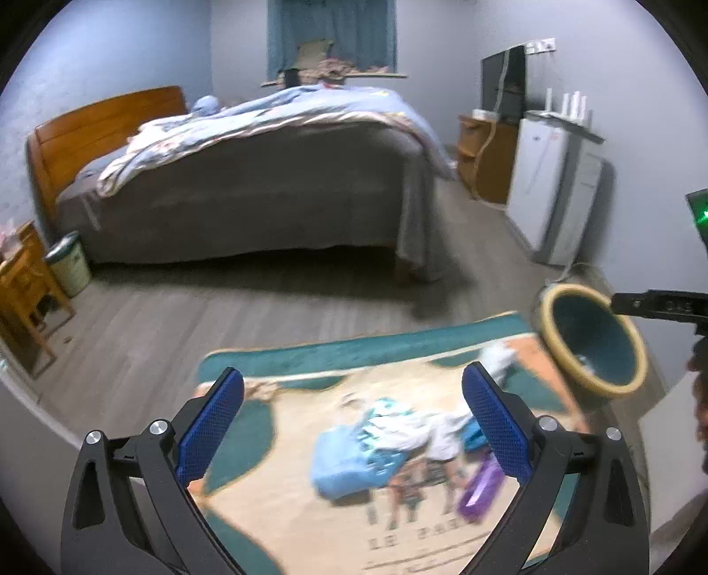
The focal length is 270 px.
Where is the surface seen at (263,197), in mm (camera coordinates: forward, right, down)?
(700, -255, -265)

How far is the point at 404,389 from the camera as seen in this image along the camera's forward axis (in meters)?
0.33

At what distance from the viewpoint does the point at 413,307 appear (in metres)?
0.77

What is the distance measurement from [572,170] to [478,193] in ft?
2.48

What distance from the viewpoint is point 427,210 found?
0.68 metres

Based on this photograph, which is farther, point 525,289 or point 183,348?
point 525,289

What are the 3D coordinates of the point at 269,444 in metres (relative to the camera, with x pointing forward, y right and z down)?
(0.270, -0.099, 0.176)

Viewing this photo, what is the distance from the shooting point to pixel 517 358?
0.34m

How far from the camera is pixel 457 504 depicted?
0.678 ft

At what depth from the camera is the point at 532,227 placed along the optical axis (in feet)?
3.06

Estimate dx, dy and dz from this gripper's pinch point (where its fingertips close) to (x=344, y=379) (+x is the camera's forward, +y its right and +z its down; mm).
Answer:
(204, -13, 76)

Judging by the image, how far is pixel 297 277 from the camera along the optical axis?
891 mm

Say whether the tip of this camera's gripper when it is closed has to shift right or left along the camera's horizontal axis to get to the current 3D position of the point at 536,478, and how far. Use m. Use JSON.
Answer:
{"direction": "right", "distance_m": 0.044}

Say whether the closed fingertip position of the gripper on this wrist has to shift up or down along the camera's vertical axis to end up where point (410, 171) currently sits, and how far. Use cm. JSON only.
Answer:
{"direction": "up", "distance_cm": 32.1}

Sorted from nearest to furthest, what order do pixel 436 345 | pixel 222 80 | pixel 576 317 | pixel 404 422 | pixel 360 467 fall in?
pixel 360 467 → pixel 404 422 → pixel 436 345 → pixel 576 317 → pixel 222 80

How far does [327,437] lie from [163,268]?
1080 mm

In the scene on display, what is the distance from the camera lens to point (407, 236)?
25.77 inches

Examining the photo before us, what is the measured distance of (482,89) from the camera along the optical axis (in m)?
1.38

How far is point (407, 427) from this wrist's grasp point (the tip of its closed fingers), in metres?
0.19

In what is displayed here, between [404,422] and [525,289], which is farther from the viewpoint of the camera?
[525,289]

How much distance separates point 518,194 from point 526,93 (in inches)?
23.66

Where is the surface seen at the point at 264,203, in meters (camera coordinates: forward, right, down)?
(0.712, -0.254, -0.251)

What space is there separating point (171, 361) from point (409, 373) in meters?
0.65

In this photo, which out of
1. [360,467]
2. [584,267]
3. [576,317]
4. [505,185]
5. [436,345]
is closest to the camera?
[360,467]

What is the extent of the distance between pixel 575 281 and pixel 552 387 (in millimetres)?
856

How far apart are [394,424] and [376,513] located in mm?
105

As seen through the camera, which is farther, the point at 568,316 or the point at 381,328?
the point at 381,328
